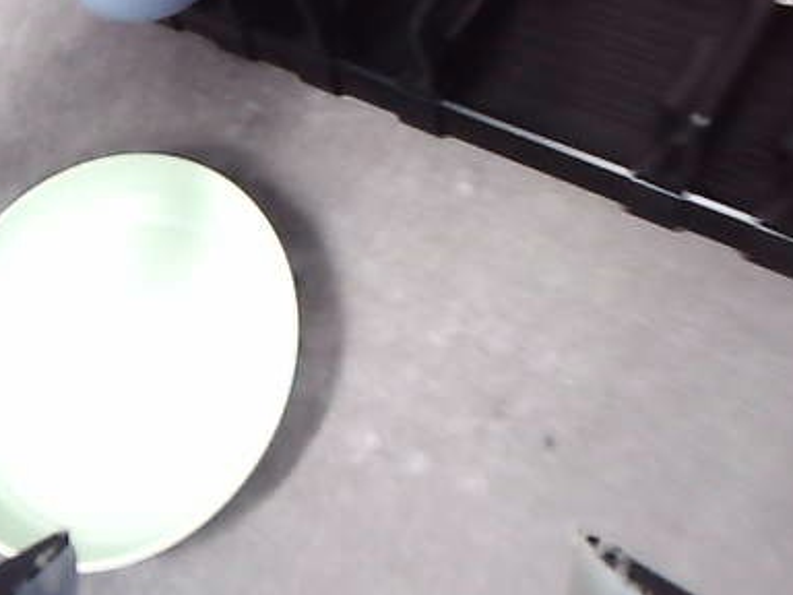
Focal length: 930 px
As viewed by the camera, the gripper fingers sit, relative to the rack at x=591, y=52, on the left.
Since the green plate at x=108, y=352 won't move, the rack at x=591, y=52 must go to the left in the image to meet it.
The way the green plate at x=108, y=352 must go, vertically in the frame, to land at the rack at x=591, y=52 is up.
